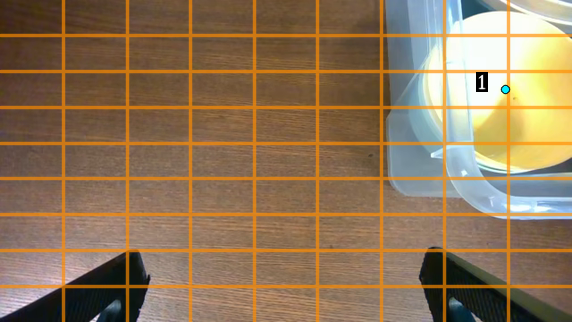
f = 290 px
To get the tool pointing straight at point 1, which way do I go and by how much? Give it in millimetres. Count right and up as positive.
189, 19
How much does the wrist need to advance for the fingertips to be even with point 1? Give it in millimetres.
180
